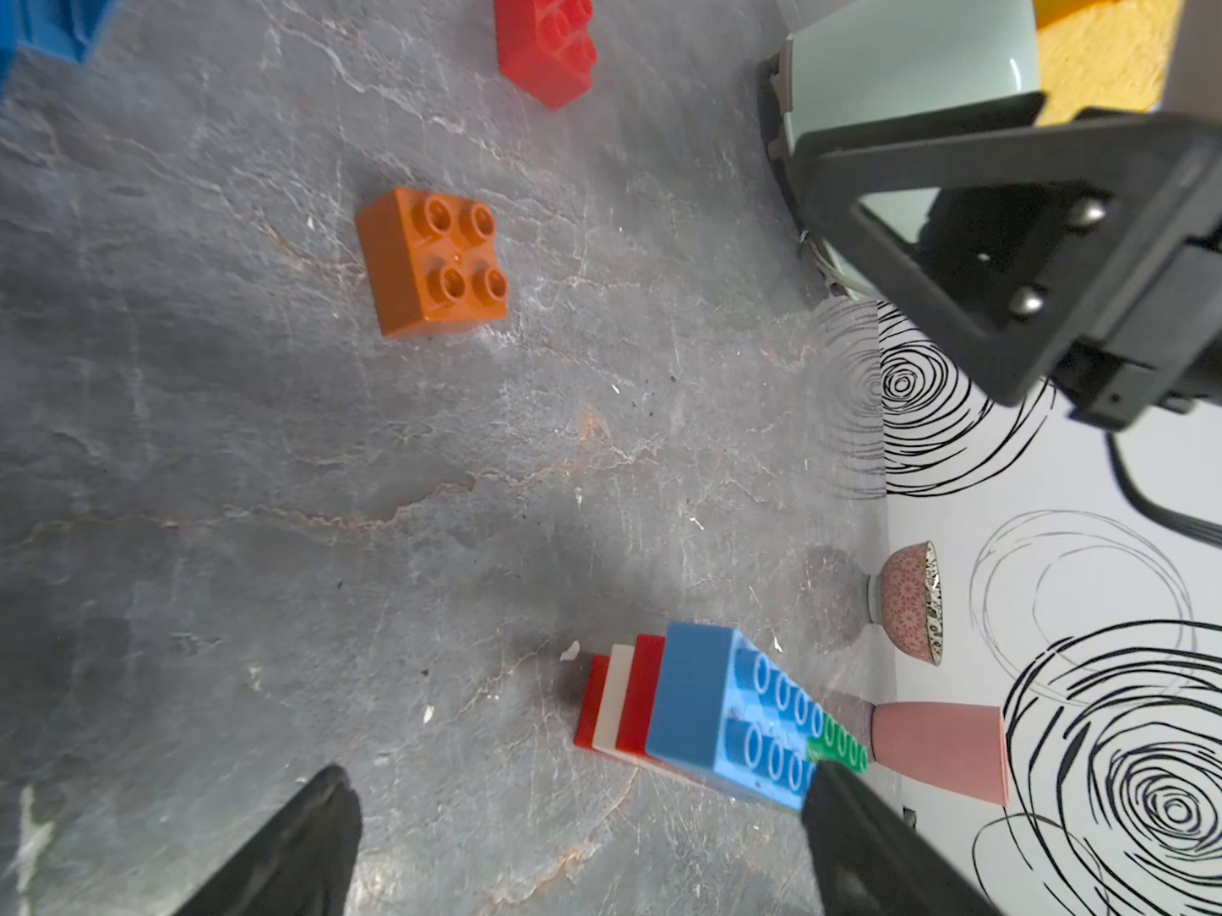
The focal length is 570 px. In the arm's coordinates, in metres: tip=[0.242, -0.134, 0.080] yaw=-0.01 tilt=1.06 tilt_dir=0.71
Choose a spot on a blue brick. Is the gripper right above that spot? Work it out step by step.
Blue brick: at (739, 721)
Where the gripper would land: (340, 710)
Offset right in the image ≈ 0.058 m
Offset up in the image ≈ -0.002 m
Image right, in the arm's axes = (cos(yaw), sin(yaw)) = (cos(-0.01), sin(-0.01)) = (1.000, -0.010)
Image up, in the arm's axes = (-sin(yaw), cos(yaw)) = (0.010, 1.000)
Move = offset right × image right + offset up × image up = 0.058 × (1.000, -0.010) + (-0.002) × (0.010, 1.000) = (0.058, -0.003) m
New position = tip + move = (0.242, -0.134) + (0.058, -0.003) = (0.300, -0.137) m
Length of the move = √(0.058² + (-0.003)²) = 0.058 m
Lined up (within 0.02 m)? 0.058 ≥ 0.02, so no
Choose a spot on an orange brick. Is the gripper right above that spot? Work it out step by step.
Orange brick: at (441, 288)
Where the gripper would land: (340, 710)
Offset right in the image ≈ 0.008 m
Offset up in the image ≈ 0.098 m
Image right, in the arm's axes = (cos(yaw), sin(yaw)) = (cos(-0.01), sin(-0.01)) = (1.000, -0.010)
Image up, in the arm's axes = (-sin(yaw), cos(yaw)) = (0.010, 1.000)
Move = offset right × image right + offset up × image up = 0.008 × (1.000, -0.010) + 0.098 × (0.010, 1.000) = (0.009, 0.098) m
New position = tip + move = (0.242, -0.134) + (0.009, 0.098) = (0.251, -0.036) m
Length of the move = √(0.009² + 0.098²) = 0.098 m
Lined up (within 0.02 m)? 0.098 ≥ 0.02, so no
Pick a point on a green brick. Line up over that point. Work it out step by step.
Green brick: at (835, 735)
Where the gripper would land: (340, 710)
Offset right in the image ≈ 0.130 m
Offset up in the image ≈ -0.022 m
Image right, in the arm's axes = (cos(yaw), sin(yaw)) = (cos(-0.01), sin(-0.01)) = (1.000, -0.010)
Image up, in the arm's axes = (-sin(yaw), cos(yaw)) = (0.010, 1.000)
Move = offset right × image right + offset up × image up = 0.130 × (1.000, -0.010) + (-0.022) × (0.010, 1.000) = (0.130, -0.023) m
New position = tip + move = (0.242, -0.134) + (0.130, -0.023) = (0.372, -0.157) m
Length of the move = √(0.130² + (-0.023)²) = 0.132 m
Lined up to begin with (within 0.02 m)? 0.132 ≥ 0.02, so no
